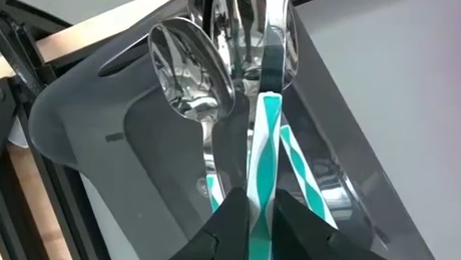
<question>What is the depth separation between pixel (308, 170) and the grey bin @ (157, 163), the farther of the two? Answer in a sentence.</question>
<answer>The grey bin @ (157, 163) is farther by 51 mm.</answer>
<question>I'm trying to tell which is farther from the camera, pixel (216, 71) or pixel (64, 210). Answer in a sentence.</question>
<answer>I'd go with pixel (64, 210).</answer>
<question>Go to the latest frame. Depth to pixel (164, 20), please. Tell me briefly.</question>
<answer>Approximately 144 mm.</answer>
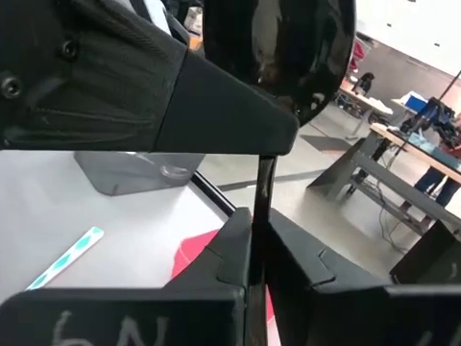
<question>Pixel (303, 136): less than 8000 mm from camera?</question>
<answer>Yes.</answer>
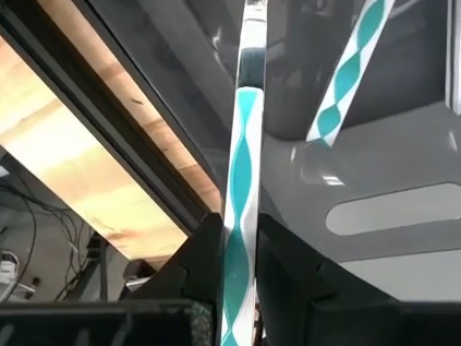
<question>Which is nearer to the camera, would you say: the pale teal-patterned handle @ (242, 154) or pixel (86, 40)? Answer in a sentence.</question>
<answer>The pale teal-patterned handle @ (242, 154) is closest.</answer>
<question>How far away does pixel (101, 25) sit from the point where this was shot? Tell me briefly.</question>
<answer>170 mm or so.</answer>
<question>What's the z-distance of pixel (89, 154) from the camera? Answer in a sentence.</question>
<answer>I'd say 264 mm.</answer>
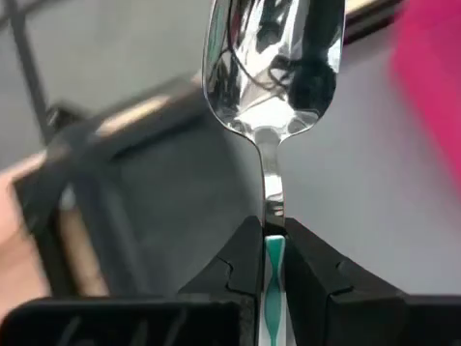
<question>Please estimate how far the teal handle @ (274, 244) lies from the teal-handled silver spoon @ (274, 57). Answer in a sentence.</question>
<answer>They're about 53 mm apart.</answer>
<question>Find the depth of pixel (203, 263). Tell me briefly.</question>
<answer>Roughly 288 mm from the viewpoint.</answer>
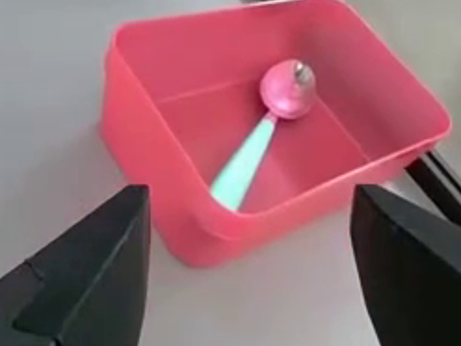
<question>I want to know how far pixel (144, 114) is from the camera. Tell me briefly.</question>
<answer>290 mm.</answer>
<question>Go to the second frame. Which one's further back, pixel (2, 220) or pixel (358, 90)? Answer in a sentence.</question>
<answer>The more distant is pixel (358, 90).</answer>
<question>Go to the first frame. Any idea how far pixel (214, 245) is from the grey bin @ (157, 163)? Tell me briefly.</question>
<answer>Around 175 mm, point to point.</answer>
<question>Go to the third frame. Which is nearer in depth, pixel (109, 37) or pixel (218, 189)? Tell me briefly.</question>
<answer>Looks like pixel (109, 37).</answer>
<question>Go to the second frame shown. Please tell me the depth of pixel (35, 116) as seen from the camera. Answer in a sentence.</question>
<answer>That's 80 mm.</answer>
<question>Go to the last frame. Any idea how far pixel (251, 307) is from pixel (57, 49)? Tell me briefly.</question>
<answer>Around 197 mm.</answer>
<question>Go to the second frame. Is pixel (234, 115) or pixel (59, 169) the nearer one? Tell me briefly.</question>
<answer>pixel (234, 115)</answer>
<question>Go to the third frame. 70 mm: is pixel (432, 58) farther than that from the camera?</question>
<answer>Yes.</answer>
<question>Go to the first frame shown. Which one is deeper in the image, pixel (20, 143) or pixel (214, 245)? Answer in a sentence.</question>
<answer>That would be pixel (20, 143).</answer>
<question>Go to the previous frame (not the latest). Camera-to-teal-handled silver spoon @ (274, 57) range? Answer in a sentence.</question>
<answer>The camera is 90 mm from the teal-handled silver spoon @ (274, 57).</answer>
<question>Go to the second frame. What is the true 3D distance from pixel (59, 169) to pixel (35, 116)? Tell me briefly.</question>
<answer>Close to 438 mm.</answer>
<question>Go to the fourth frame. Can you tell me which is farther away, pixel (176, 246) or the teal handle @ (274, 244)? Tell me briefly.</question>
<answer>Looks like pixel (176, 246).</answer>
